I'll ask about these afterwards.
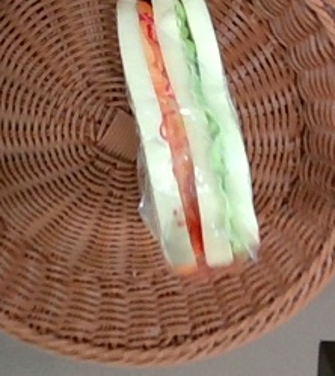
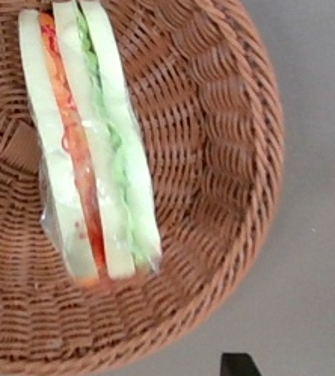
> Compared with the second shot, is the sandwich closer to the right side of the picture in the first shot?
yes
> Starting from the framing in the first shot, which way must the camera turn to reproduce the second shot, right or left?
right
